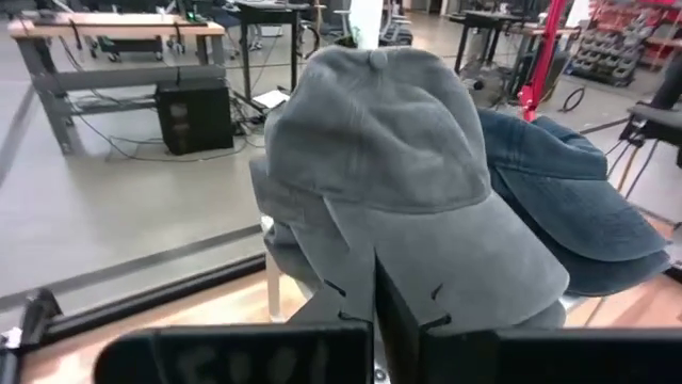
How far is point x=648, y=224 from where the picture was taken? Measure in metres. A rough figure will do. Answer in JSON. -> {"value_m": 0.30}
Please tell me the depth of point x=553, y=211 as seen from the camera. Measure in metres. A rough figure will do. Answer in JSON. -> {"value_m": 0.31}
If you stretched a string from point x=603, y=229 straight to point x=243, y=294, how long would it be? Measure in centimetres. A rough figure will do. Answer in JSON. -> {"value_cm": 43}
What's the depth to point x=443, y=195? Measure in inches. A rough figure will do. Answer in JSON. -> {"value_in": 9}
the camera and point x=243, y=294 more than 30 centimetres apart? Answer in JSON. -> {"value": true}
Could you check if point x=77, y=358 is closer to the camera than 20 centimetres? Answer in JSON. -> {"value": false}
